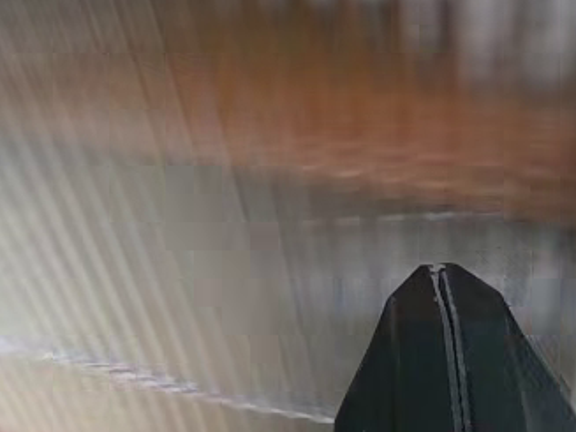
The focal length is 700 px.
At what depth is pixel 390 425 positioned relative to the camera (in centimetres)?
7.1

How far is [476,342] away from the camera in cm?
7.9

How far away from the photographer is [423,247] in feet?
0.334

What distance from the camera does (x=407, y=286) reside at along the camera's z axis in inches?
3.75

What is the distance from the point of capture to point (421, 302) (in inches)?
3.56

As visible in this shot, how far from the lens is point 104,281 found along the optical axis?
15.6 centimetres

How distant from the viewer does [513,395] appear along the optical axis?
0.232ft

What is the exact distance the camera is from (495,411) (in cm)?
6.9

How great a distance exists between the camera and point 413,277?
0.097 meters
